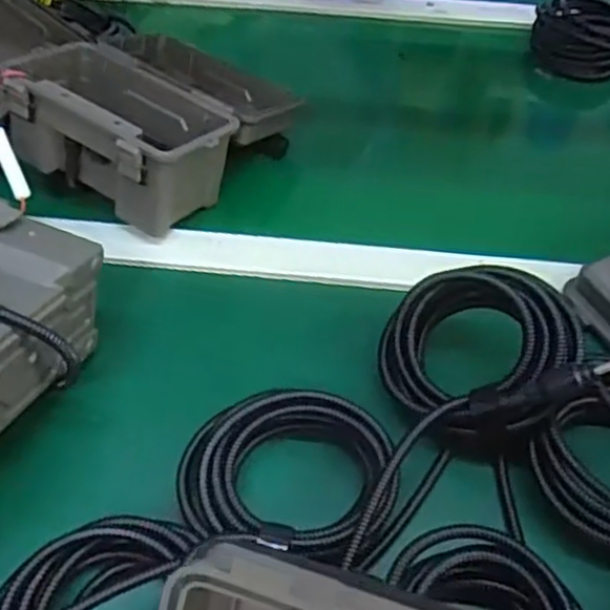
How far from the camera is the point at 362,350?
586mm

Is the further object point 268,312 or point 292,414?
point 268,312

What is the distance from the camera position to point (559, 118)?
1.08 metres

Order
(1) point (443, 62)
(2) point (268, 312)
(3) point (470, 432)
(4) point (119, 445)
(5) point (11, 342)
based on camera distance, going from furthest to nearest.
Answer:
(1) point (443, 62) → (2) point (268, 312) → (4) point (119, 445) → (3) point (470, 432) → (5) point (11, 342)

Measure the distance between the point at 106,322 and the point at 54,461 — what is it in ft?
0.33

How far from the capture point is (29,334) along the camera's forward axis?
0.43 metres

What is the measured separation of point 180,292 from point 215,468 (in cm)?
16.1

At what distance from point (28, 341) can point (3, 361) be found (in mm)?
23

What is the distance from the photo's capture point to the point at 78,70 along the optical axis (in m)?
0.66

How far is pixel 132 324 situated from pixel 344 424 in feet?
0.58

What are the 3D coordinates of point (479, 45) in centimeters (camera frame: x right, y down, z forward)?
(23.7, -35.2, 103.3)

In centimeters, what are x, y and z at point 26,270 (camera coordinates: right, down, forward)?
(-16.7, -2.1, 45.2)

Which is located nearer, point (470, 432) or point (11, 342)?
point (11, 342)

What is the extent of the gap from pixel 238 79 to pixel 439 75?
40.4 centimetres

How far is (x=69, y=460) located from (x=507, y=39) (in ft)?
2.77

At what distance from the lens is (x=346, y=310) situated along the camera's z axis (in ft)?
1.93

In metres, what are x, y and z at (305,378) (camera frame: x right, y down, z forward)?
(0.000, 0.057, 0.584)

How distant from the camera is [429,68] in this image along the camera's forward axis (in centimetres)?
101.8

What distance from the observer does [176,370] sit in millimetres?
554

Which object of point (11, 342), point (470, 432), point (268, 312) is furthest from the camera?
point (268, 312)

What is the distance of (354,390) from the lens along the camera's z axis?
585 mm

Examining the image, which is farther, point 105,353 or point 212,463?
point 105,353

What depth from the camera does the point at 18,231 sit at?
0.47m
